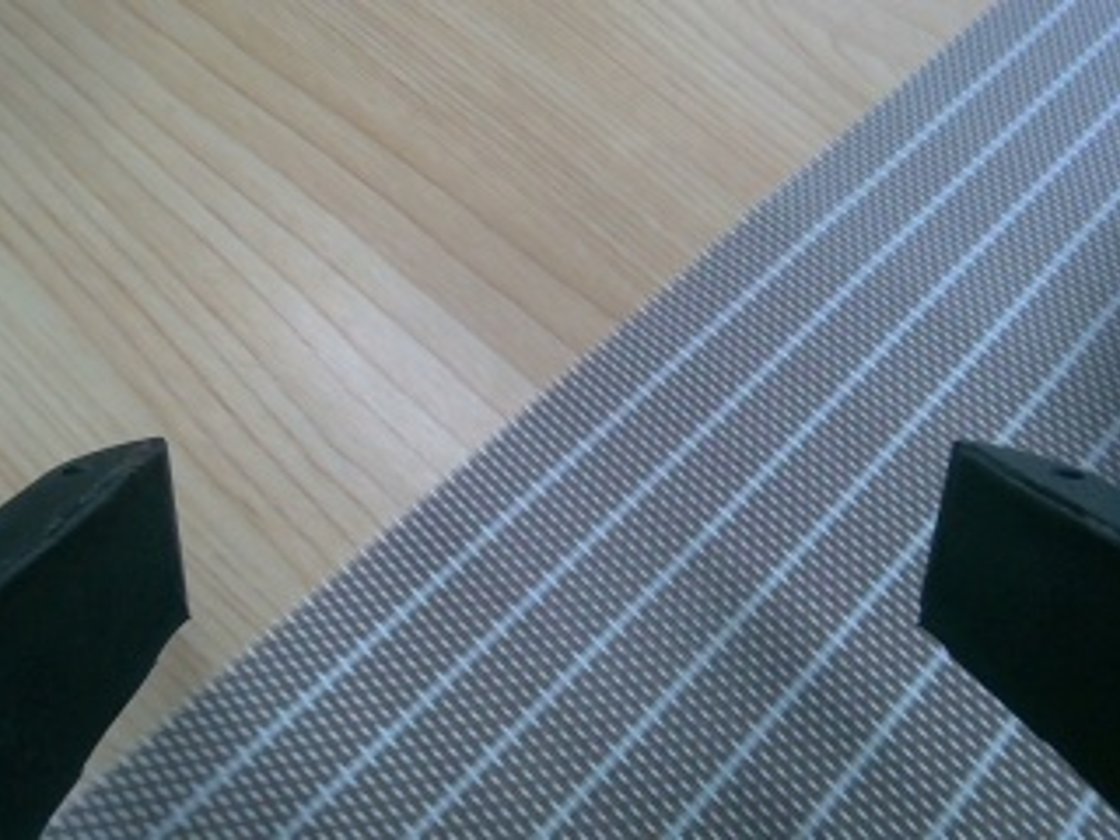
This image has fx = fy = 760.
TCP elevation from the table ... 2.2 cm
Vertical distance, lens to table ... 12.5 cm
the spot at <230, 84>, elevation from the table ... 0.0 cm
